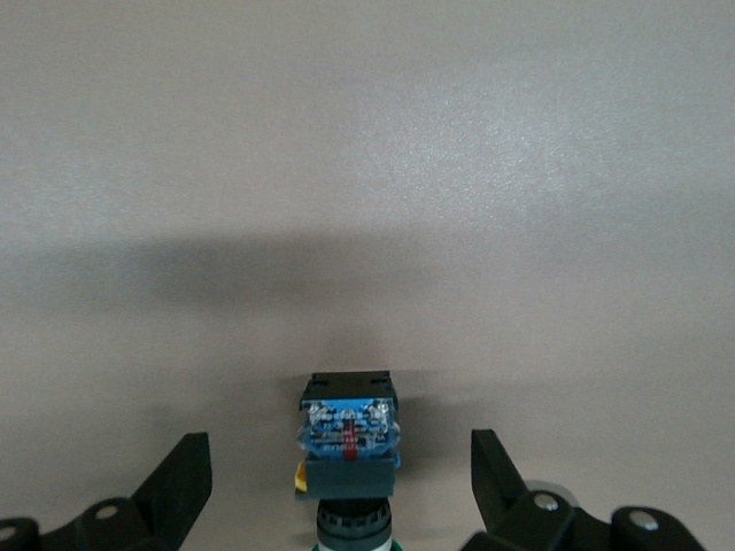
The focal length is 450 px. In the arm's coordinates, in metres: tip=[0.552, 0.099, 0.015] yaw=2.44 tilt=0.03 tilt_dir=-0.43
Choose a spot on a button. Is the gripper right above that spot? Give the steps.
Button: pixel (347, 441)
Spot straight below the gripper: (341, 438)
Gap right in the image: about 0.003 m
Gap up in the image: about 0.005 m
Image right, in the arm's axes = (cos(yaw), sin(yaw)) = (cos(2.44), sin(2.44)) = (-0.764, 0.645)
Image up, in the arm's axes = (-sin(yaw), cos(yaw)) = (-0.645, -0.764)
Move = gap right * image right + gap up * image up = 0.003 * (-0.764, 0.645) + 0.005 * (-0.645, -0.764) = (-0.006, -0.002) m
Target = tip + move = (0.552, 0.099) + (-0.006, -0.002) = (0.546, 0.097) m
Distance to move = sqrt((-0.006)^2 + (-0.002)^2) = 0.006 m
Lined up (within 0.02 m)? 0.006 < 0.02, so yes
